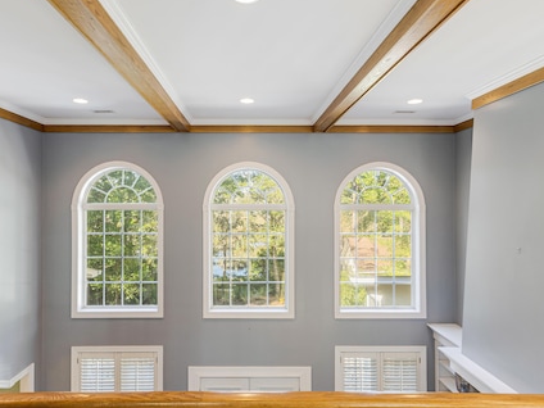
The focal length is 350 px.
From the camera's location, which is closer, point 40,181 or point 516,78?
point 516,78

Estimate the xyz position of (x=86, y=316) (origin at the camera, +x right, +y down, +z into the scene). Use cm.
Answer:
(-220, 133, 404)

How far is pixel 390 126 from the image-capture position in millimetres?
4300

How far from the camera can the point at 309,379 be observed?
4.15 metres

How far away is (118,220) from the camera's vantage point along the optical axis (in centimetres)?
427

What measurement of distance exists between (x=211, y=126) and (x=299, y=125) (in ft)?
3.41

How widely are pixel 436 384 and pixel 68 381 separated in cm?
427

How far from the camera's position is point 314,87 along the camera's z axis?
306cm

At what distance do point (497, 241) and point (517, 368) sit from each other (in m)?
0.96

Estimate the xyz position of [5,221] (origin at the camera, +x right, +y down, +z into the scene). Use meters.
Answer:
(-2.71, 0.18, 3.41)

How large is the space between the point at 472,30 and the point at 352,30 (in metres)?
0.70

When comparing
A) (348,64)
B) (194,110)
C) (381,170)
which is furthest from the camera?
(381,170)

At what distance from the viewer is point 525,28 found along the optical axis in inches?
84.7

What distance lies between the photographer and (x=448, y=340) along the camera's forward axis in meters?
3.95

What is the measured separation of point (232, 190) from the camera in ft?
14.2

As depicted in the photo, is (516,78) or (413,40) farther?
(516,78)

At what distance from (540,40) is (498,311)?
2.02 metres

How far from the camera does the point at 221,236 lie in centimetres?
438

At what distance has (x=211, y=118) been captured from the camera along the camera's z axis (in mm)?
4082

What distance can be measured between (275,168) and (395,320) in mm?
2287

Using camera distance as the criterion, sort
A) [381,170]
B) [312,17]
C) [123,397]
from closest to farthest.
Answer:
[123,397] < [312,17] < [381,170]

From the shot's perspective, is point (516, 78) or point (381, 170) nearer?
point (516, 78)

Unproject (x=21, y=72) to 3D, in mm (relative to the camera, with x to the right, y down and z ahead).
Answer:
(-1930, -1010, 2586)
